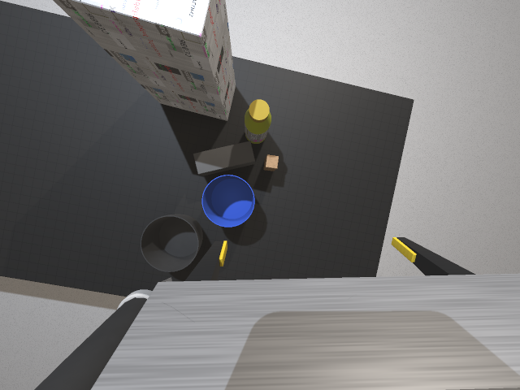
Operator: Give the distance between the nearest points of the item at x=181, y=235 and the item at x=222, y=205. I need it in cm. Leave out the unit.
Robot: 3.4
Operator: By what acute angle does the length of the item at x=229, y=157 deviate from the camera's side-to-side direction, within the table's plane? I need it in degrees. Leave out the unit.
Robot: 13
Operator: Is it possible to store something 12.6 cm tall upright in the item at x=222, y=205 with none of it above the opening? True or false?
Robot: false
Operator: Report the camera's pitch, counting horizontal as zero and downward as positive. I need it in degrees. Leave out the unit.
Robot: 86
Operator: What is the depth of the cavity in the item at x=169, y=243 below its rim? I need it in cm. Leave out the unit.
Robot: 6.1
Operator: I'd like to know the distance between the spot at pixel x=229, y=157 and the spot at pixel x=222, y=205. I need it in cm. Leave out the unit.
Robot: 10.6
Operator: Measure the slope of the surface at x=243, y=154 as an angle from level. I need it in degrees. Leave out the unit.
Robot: 0
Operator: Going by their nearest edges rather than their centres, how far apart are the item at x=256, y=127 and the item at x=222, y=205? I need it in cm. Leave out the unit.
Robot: 7.8
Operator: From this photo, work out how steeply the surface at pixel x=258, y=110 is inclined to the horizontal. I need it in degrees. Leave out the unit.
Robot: 0
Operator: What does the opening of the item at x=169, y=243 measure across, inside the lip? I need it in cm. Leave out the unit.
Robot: 9.8
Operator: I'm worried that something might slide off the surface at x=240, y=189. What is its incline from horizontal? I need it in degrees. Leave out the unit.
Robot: 0
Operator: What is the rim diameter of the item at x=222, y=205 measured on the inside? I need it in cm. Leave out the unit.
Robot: 8.7
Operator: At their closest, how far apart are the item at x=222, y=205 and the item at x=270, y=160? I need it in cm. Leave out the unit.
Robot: 4.4
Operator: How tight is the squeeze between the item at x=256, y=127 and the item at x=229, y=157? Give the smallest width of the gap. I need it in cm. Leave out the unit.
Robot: 0.7
